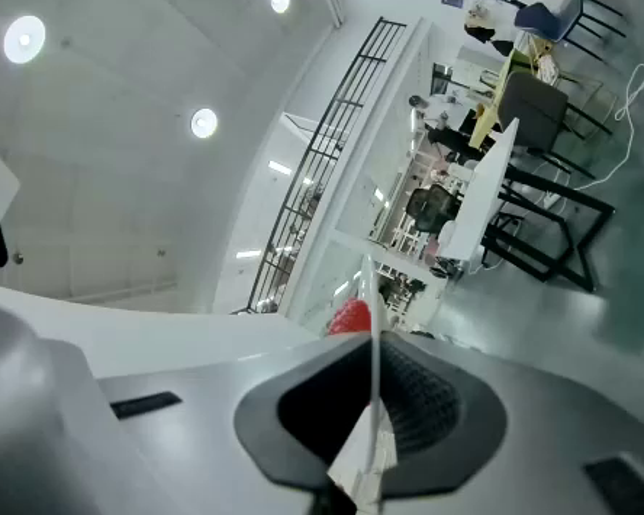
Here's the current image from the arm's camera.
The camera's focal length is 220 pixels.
Please tell me the depth of the spot at (269,184) as seen from the camera. [centimetres] A rough figure will do. Leave out the unit.
683
Please tell me the depth of the spot at (295,341) as seen from the camera. [centimetres] A rough figure will do. Leave out the unit.
229
Please tell me the depth of the spot at (274,113) as seen from the camera. [centimetres] A rough figure will do. Leave out the unit.
487
Please tell me the depth of the spot at (350,105) as seen from the camera. [centimetres] A rough figure will do. Leave out the unit.
411
Please tell me the depth of the spot at (460,63) as seen from the camera. [centimetres] A rough figure will do. Leave out the unit.
333
Please tell me the depth of the spot at (199,189) as seen from the camera. [centimetres] A rough figure will do. Leave out the unit.
469
